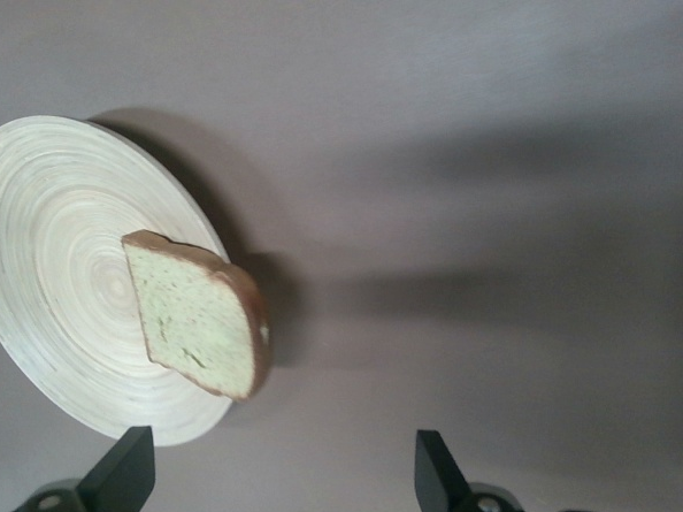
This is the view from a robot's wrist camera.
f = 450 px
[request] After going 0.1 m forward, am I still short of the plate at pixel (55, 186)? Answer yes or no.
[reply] yes
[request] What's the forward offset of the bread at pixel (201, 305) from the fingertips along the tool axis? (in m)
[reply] 0.157 m
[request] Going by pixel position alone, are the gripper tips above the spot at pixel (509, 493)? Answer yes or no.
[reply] yes
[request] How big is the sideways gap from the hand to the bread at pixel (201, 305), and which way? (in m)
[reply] 0.070 m left
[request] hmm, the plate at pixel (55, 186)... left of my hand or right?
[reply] left
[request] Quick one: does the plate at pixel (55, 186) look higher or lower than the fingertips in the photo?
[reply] higher
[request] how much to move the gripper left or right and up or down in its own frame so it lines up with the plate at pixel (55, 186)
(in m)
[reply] 0.209 m left; 0.112 m up
